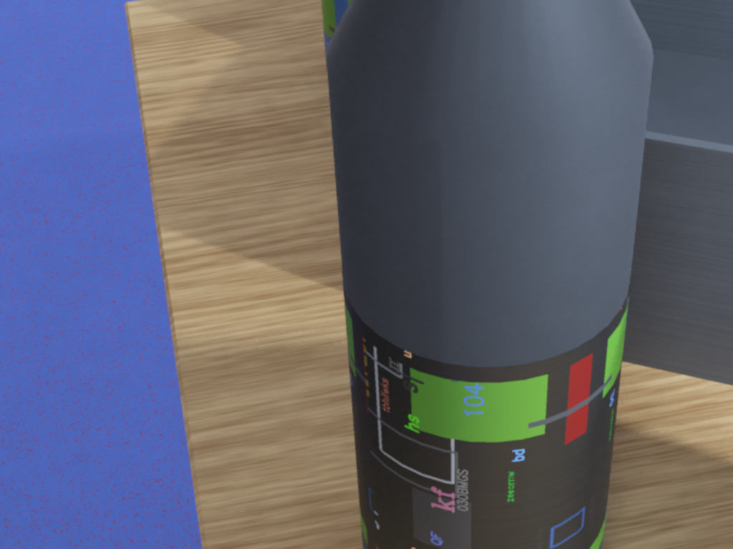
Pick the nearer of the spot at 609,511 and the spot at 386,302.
Weighing the spot at 609,511 against the spot at 386,302 for camera distance, the nearer is the spot at 386,302.
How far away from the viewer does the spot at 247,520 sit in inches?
From the viewpoint of this photo, the spot at 247,520 is 21.8 inches away.
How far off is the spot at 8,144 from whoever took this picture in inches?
The distance from the camera to the spot at 8,144 is 80.8 inches.
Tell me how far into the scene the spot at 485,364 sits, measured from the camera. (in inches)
The distance between the lens and the spot at 485,364 is 15.5 inches.
